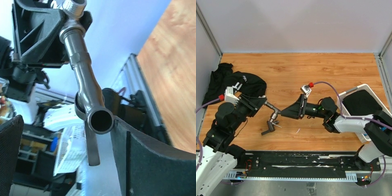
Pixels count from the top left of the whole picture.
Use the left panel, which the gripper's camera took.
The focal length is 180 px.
Can you tell me the distance from the gripper's fingers to the pipe @ column 84, row 81, in millimeters?
Answer:
35
